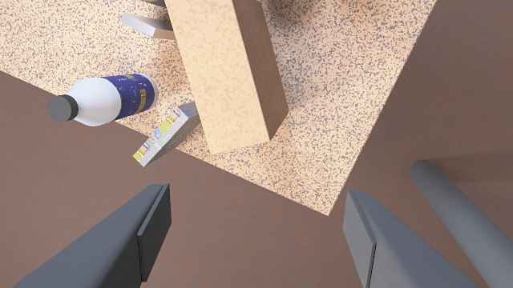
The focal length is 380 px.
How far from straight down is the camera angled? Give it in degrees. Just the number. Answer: 16
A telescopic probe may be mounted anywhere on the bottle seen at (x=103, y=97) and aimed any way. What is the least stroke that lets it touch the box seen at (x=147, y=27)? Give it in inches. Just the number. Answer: 3
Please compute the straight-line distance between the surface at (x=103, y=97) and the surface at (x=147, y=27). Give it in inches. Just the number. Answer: 4
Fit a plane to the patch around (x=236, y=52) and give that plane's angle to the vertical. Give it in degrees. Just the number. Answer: 90
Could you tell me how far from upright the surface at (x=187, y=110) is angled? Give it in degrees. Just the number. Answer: 0
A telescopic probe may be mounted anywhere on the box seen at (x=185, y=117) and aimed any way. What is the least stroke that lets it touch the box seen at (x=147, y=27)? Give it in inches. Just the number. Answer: 4
